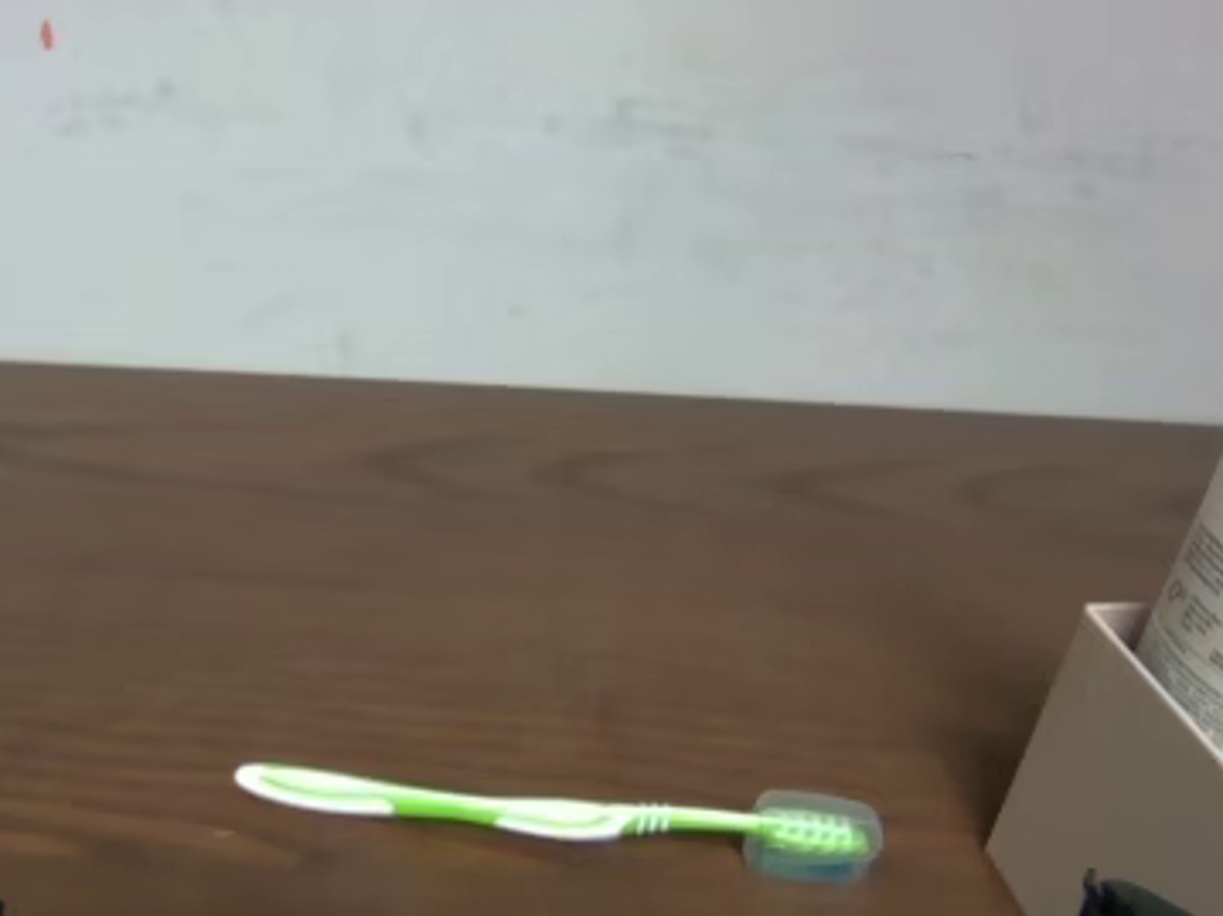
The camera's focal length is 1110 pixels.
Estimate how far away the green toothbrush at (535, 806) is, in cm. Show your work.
Real span ≈ 19.4 cm
Endpoints: (236, 773), (879, 844)
Span in the image = √((879 − 236)² + (844 − 773)²) = 647 px
Distance = focal length × real span / span in the image = 1110 × 19.4 / 647 = 33.3 cm
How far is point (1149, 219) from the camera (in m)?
0.576
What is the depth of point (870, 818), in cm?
32.2
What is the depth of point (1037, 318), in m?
0.604
